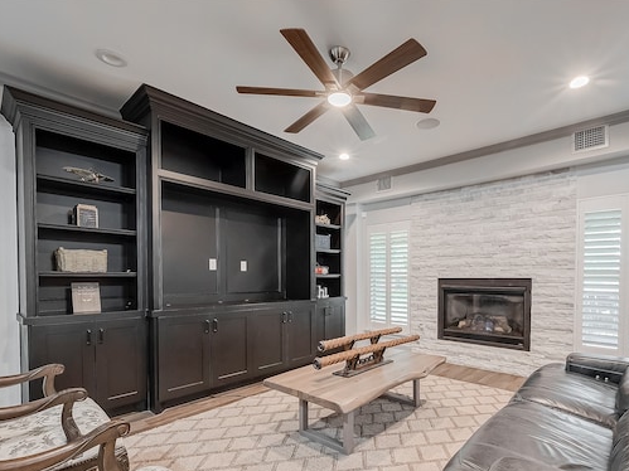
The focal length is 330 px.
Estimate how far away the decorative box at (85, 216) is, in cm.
273.4
